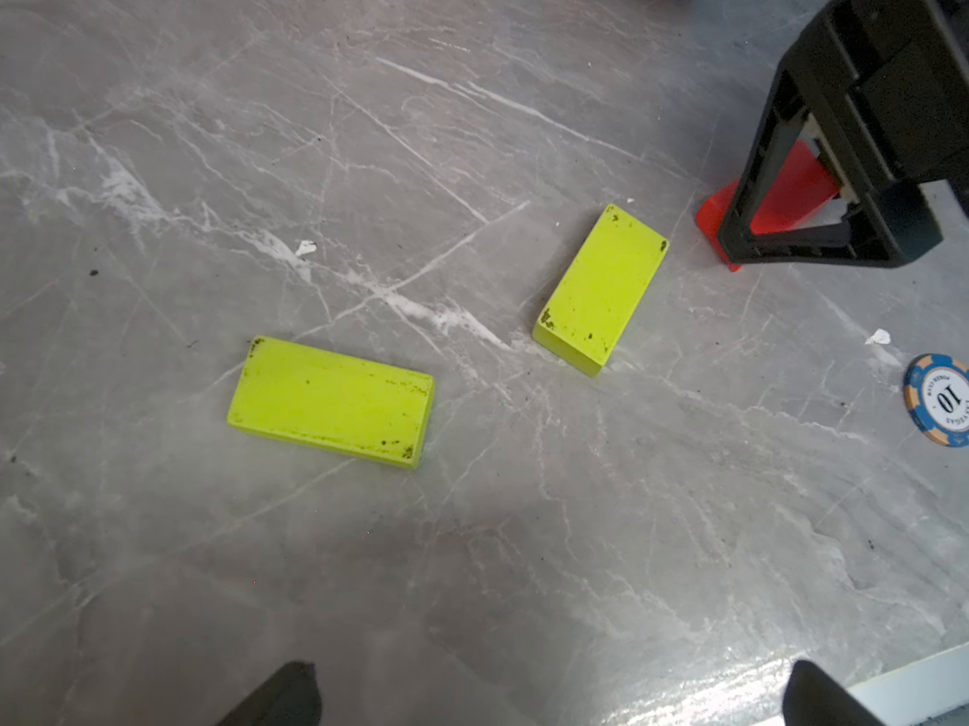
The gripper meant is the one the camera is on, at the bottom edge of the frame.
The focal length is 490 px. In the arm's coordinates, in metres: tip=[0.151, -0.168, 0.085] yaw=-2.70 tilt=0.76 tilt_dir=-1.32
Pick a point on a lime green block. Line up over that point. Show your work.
Lime green block: at (321, 398)
Spot straight below the gripper: (507, 636)
Error right in the picture ~ -0.064 m
Error up in the picture ~ 0.072 m
Picture right, in the arm's axes = (cos(yaw), sin(yaw)) = (cos(-2.70), sin(-2.70)) = (-0.904, -0.427)
Picture up, in the arm's axes = (-sin(yaw), cos(yaw)) = (0.427, -0.904)
Move = error right * picture right + error up * picture up = -0.064 * (-0.904, -0.427) + 0.072 * (0.427, -0.904) = (0.089, -0.038) m
Target = tip + move = (0.151, -0.168) + (0.089, -0.038) = (0.240, -0.206) m
Length of the move = sqrt(0.089**2 + (-0.038)**2) = 0.097 m
Lined up already (within 0.02 m)? 0.097 >= 0.02, so no
